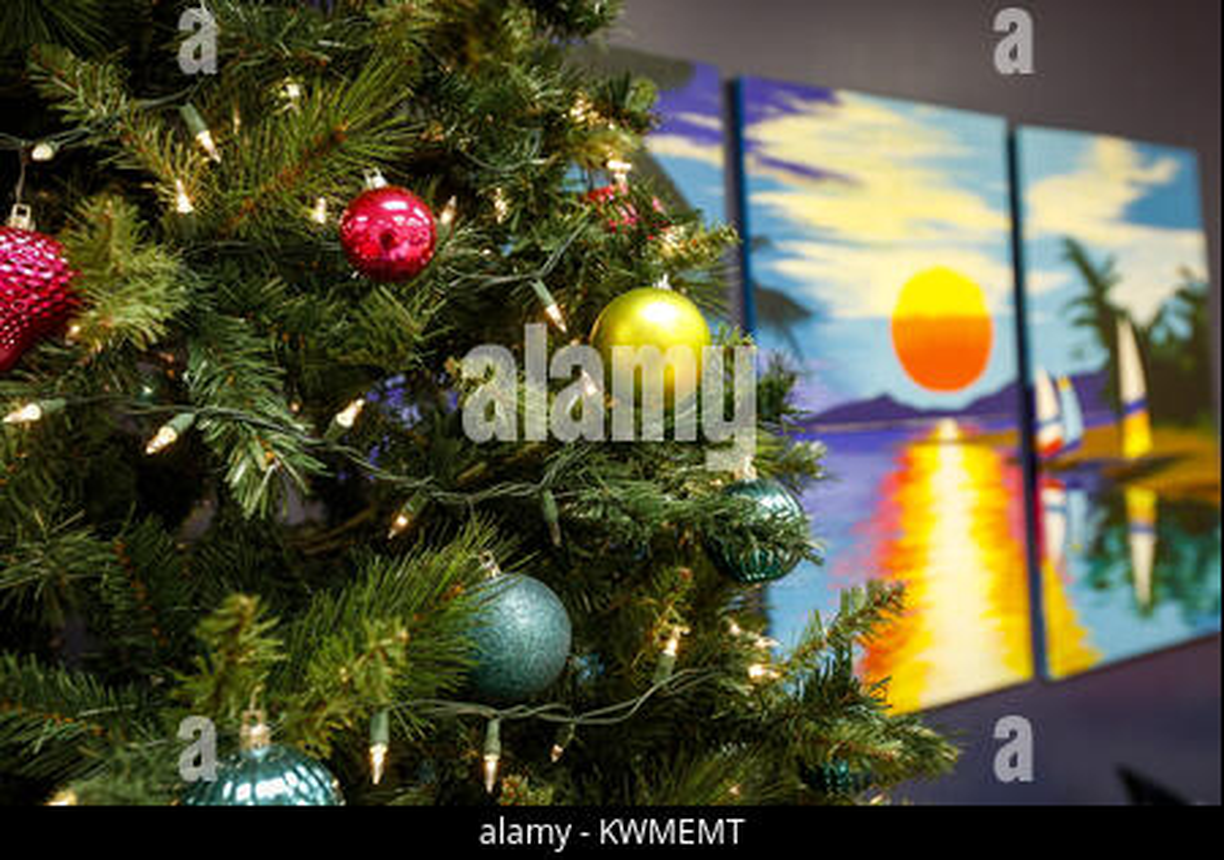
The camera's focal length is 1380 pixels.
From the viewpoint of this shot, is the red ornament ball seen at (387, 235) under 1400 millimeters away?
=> yes
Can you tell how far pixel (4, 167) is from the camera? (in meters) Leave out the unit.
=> 0.85
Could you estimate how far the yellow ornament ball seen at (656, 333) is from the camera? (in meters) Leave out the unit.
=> 0.82
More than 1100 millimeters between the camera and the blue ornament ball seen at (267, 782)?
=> no
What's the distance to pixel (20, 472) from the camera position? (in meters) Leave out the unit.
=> 0.76
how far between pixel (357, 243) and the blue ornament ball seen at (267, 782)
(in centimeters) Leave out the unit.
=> 29
